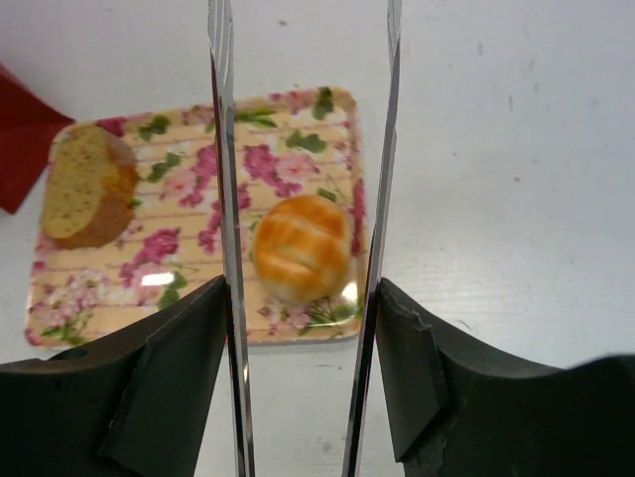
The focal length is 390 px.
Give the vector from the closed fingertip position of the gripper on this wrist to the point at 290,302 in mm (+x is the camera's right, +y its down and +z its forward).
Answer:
(-16, 30, 159)

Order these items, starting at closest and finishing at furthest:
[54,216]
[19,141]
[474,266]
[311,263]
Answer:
[311,263] → [474,266] → [54,216] → [19,141]

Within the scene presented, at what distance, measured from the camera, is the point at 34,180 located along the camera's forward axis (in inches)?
15.12

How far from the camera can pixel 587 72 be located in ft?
1.045

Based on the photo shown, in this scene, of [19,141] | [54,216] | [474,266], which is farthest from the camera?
[19,141]

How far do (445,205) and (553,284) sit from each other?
9.7cm

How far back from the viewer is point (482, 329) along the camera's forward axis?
282mm

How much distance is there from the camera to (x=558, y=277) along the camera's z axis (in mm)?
282

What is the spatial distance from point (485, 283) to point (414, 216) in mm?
74

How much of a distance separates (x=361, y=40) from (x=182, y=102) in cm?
18.4

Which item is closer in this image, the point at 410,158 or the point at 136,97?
the point at 410,158

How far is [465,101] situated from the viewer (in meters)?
0.330

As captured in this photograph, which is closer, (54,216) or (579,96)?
(579,96)

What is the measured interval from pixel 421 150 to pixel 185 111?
21.9 centimetres

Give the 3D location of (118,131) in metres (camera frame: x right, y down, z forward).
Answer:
(-0.195, -0.110, 0.377)

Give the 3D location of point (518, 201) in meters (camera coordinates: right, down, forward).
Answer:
(0.156, -0.033, 0.301)

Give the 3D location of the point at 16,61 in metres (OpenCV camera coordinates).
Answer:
(-0.340, -0.206, 0.435)

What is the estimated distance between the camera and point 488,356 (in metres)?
0.077

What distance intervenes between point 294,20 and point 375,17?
3.16 inches

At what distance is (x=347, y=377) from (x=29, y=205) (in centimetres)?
35.1

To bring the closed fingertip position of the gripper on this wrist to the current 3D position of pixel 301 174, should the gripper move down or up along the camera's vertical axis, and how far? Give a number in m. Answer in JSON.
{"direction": "up", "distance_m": 0.076}

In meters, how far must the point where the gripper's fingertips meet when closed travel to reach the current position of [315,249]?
0.118

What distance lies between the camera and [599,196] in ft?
0.956

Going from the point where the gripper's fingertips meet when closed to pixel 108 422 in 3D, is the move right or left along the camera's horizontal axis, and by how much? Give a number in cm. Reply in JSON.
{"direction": "left", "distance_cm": 2.9}

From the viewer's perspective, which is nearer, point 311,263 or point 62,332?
point 311,263

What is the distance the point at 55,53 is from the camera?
1.404 feet

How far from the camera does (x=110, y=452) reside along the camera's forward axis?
0.069m
